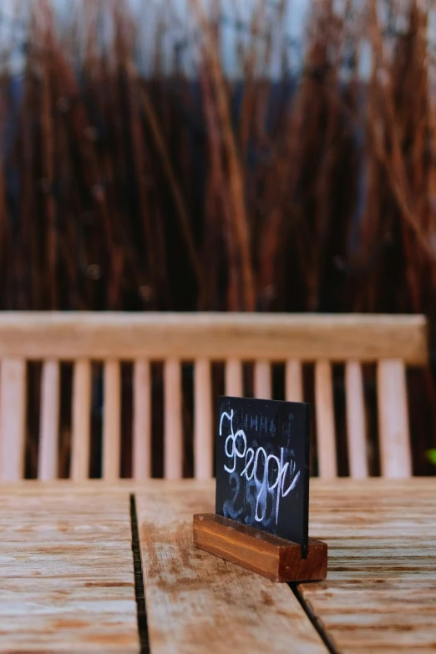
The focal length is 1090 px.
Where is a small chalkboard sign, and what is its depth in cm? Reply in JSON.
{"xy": [263, 491], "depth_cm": 94.1}
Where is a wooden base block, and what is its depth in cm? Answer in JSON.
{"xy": [260, 550], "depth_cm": 89.8}
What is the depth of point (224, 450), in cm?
101.6
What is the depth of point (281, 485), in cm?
91.4
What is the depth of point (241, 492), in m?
0.977
